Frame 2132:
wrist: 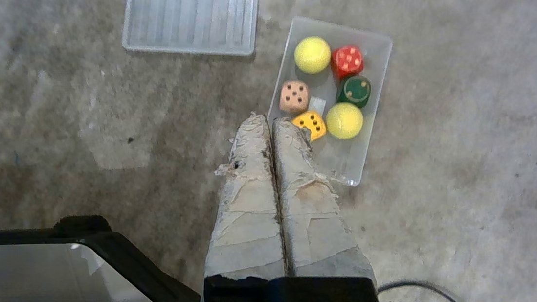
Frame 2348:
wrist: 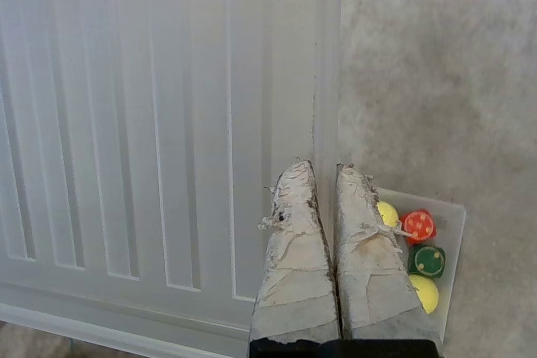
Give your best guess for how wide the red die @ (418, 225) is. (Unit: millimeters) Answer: Close to 51mm.
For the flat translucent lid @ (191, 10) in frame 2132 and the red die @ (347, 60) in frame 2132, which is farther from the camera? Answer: The flat translucent lid is deeper.
